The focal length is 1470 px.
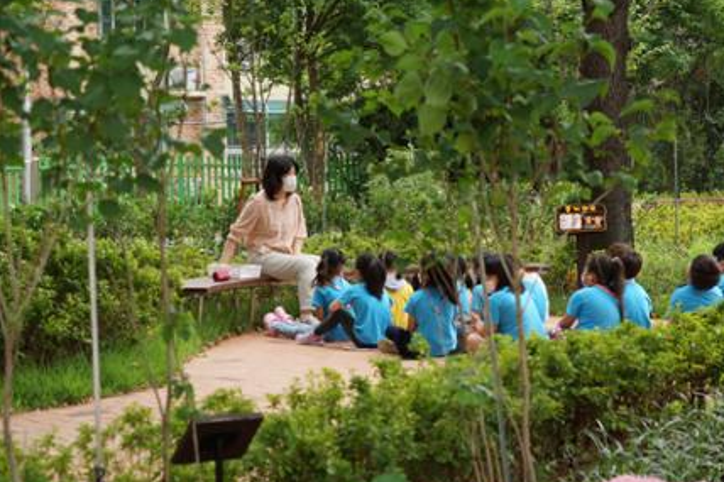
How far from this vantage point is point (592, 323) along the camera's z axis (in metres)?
9.27

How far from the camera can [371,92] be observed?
194 inches

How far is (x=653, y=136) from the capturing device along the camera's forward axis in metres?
4.55

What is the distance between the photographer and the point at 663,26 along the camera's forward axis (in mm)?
35241

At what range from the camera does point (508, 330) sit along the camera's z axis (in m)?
9.41

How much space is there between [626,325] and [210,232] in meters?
11.5

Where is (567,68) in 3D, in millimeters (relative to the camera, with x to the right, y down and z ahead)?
(718, -603, 5166)

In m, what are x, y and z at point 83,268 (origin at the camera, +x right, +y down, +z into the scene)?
(-1.85, 0.18, 9.69)

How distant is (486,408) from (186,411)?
4.84ft

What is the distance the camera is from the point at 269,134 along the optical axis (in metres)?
30.7

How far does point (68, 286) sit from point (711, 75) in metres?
29.7

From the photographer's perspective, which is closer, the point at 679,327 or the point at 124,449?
the point at 124,449

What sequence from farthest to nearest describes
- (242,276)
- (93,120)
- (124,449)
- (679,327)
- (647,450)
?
(242,276)
(679,327)
(647,450)
(124,449)
(93,120)

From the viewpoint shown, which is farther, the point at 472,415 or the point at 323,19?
the point at 323,19

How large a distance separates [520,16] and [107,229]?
11.2 metres

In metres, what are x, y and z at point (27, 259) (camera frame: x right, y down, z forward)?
(-2.33, 0.13, 10.16)

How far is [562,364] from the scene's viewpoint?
6254 millimetres

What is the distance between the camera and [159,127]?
4106 mm

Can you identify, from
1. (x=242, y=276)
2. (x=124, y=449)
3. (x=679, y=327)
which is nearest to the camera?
(x=124, y=449)

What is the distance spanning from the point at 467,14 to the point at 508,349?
247cm

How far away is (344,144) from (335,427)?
124 cm

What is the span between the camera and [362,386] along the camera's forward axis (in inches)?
217
